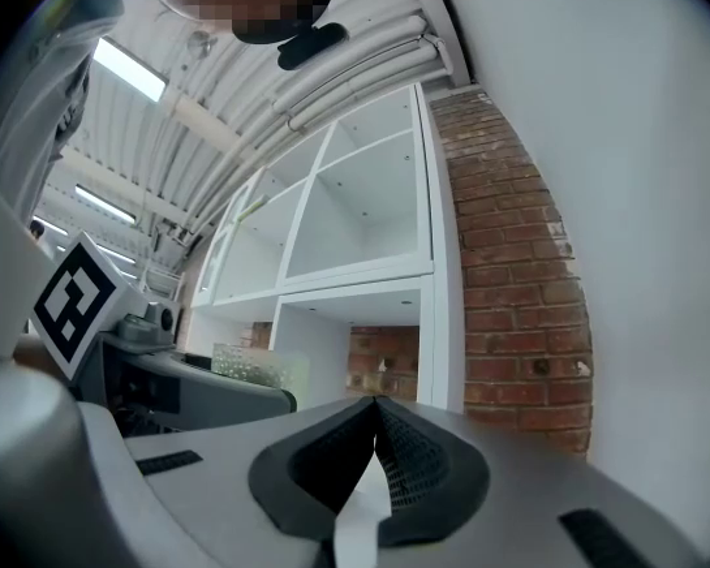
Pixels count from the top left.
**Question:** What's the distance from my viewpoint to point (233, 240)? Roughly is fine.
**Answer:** approx. 0.67 meters

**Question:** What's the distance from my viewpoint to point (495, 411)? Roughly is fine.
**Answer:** approx. 0.32 meters

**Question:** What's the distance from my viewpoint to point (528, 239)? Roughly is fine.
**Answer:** approx. 0.40 meters

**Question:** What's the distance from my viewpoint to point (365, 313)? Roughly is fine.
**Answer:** approx. 0.35 meters

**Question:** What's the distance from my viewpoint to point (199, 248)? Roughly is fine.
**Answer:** approx. 2.72 meters

